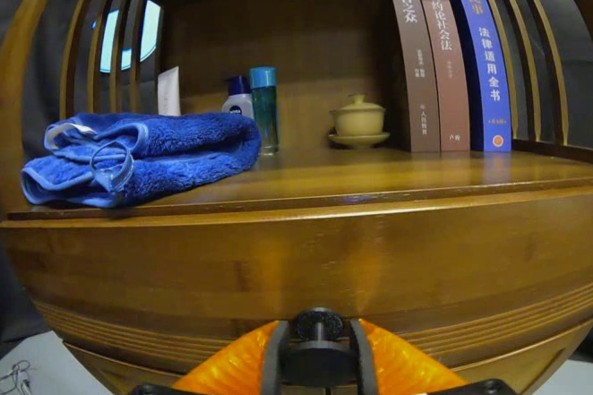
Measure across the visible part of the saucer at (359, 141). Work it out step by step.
Physical size ≈ 7.3 cm
Edges: (331, 140), (384, 139)
Size in pixels = √((384 − 331)² + (140 − 139)²) = 53 px
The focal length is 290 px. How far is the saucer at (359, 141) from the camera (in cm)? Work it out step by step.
Depth = focal length × physical size / size in pixels = 290 × 7.3 / 53 = 39.9 cm
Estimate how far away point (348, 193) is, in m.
0.136
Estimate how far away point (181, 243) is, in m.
0.124
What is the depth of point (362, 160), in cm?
26.6
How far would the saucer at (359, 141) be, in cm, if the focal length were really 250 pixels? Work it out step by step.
Depth = focal length × physical size / size in pixels = 250 × 7.3 / 53 = 34.4 cm
